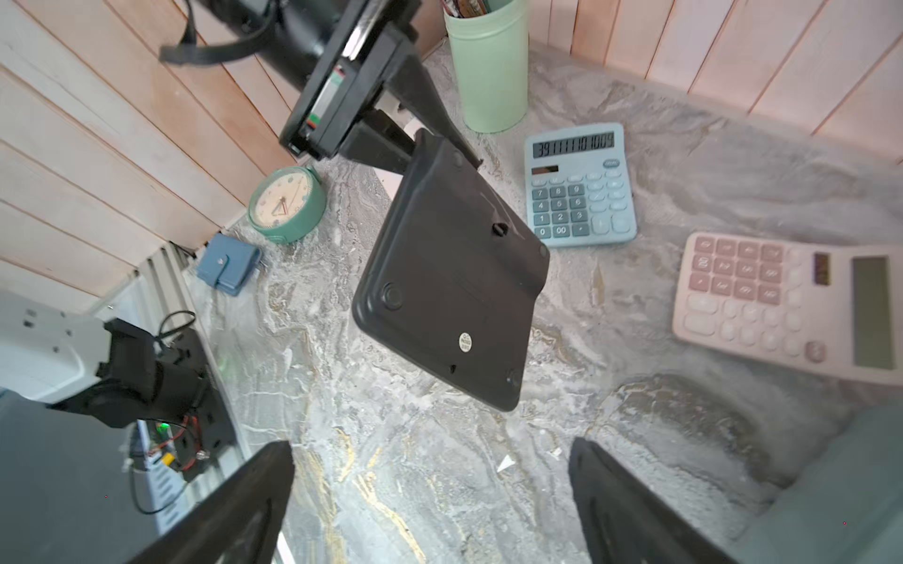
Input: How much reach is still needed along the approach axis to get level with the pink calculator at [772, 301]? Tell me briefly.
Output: The pink calculator at [772, 301] is 19.3 cm ahead.
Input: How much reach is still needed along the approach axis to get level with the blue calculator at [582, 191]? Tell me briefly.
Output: The blue calculator at [582, 191] is 33.5 cm ahead.
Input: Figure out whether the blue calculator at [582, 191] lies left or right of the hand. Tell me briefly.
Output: right
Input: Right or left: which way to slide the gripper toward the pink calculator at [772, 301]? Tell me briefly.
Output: Right!
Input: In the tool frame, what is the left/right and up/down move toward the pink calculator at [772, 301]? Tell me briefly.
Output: Shift 31.3 cm right and 6.1 cm down.
